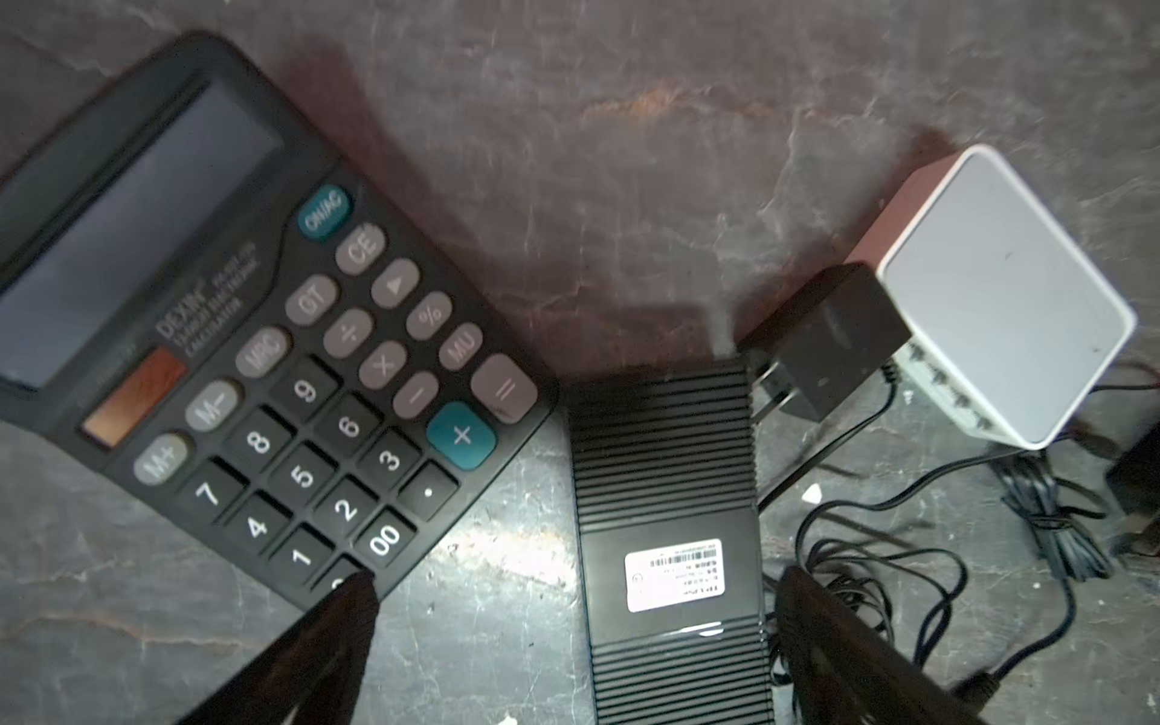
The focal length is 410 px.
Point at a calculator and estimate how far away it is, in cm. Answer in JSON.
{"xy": [251, 351], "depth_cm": 12.6}
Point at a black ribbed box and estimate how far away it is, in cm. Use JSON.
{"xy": [671, 478], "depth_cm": 14.4}
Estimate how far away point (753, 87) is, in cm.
16.7
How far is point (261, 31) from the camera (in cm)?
14.6
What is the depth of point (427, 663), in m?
0.164
